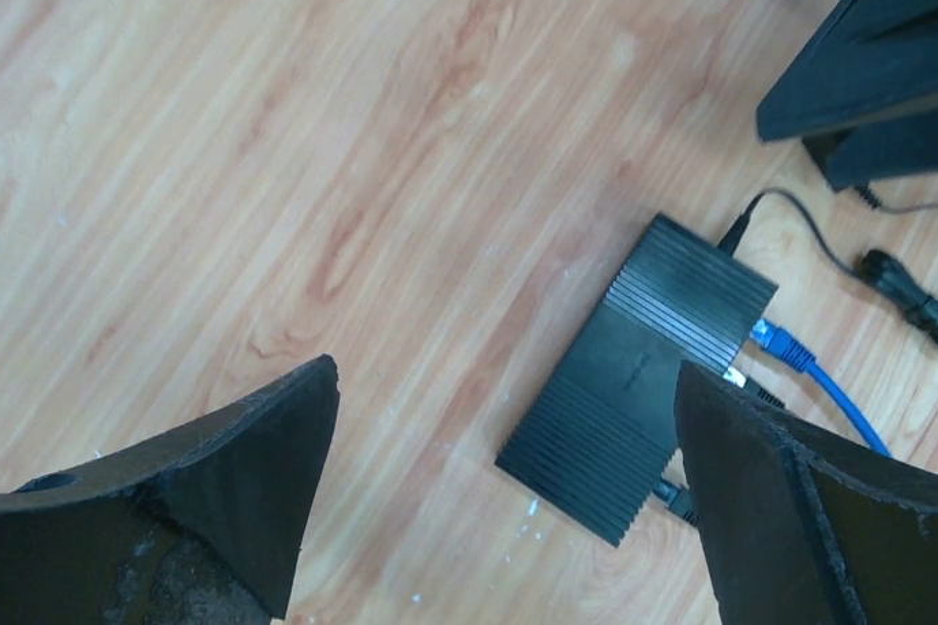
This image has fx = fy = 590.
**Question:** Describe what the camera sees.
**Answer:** A flat black box with several cables plugged into it lies on a light wood-grain surface. Two dark gripper fingers reach in from the bottom of the view, and another dark object sits in the upper right corner. Small pale specks are scattered on the surface.

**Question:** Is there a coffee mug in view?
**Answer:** No, there is no coffee mug in view.

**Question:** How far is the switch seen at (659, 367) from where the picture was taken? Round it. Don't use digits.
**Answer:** twenty-six centimetres

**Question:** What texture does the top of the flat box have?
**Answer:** Bands of parallel ridges

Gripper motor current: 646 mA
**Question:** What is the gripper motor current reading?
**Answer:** The gripper motor current is 646 mA.

